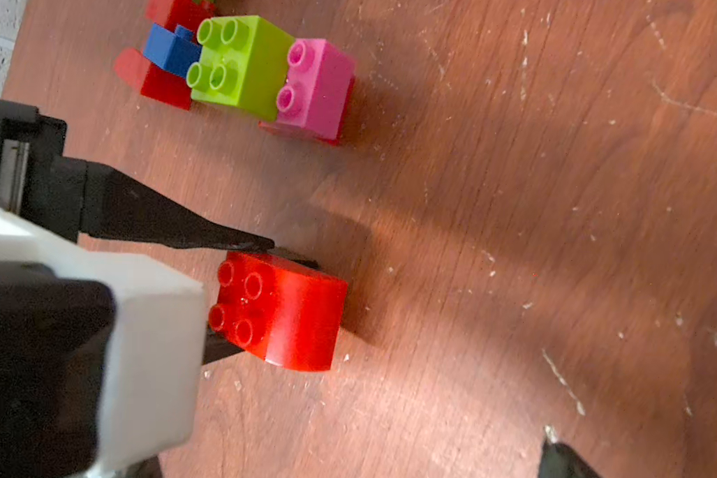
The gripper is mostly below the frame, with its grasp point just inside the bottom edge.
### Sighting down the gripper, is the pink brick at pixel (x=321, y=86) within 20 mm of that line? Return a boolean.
false

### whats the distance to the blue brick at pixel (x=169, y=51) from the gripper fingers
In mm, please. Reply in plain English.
The gap from the gripper tips to the blue brick at pixel (x=169, y=51) is around 232 mm.

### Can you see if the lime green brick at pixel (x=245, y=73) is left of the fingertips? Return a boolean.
true

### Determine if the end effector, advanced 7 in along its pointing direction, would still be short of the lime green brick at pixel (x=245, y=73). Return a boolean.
false

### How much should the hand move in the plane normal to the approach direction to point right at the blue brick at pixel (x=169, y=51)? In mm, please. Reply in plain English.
The in-plane displacement from the gripper axis to the blue brick at pixel (x=169, y=51) amounts to 104 mm left and 43 mm up.

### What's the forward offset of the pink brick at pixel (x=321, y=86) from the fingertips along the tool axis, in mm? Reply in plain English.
The along-axis distance from the fingertips to the pink brick at pixel (x=321, y=86) works out to 112 mm.

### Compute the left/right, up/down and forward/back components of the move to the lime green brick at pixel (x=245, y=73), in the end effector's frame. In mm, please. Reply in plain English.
The TCP reaches the lime green brick at pixel (x=245, y=73) after a tool-frame translation of 41 mm left, 52 mm up and 107 mm forward.

